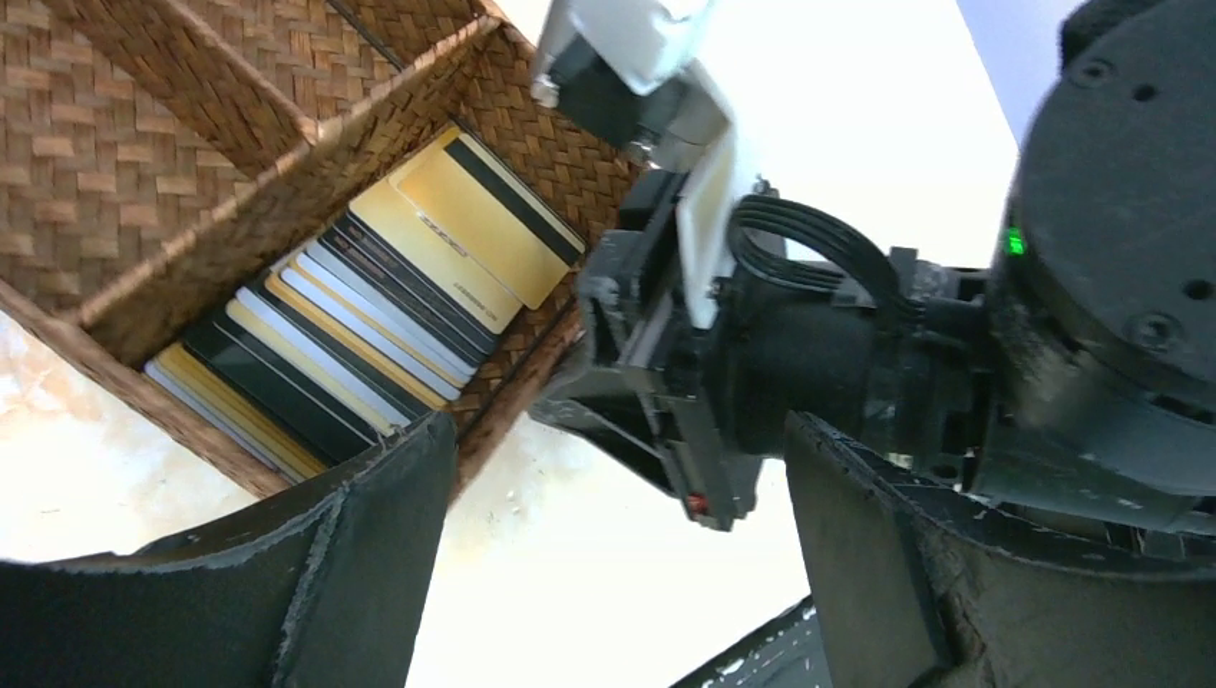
What is the longest measurement of the gold credit card at (x=479, y=208)?
Answer: 0.088 m.
Is the woven brown wicker basket at (x=208, y=115) farther from the camera than the gold credit card at (x=479, y=208), or is it the other way around?
Answer: The gold credit card.
